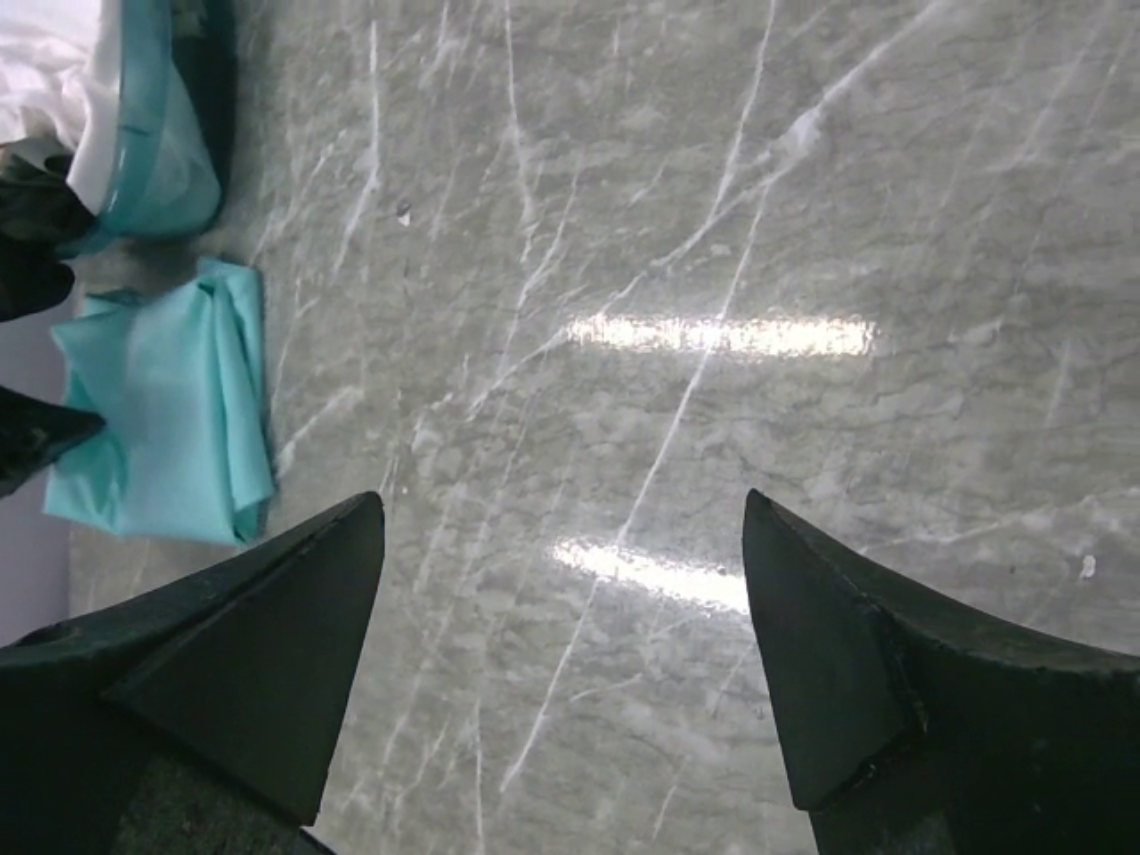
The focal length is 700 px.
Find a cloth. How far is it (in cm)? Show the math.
Pixel: (168, 366)
Edge pixels: (157, 535), (169, 293)
Size in the image = sqrt((169 - 157)^2 + (535 - 293)^2) = 242 px
Actual size: about 18.8 cm
Depth = focal length * actual size / size in the image = 700 * 18.8 / 242 = 54.4 cm
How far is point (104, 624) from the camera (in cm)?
7.9
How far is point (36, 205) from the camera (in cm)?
44.2
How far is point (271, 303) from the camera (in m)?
0.489
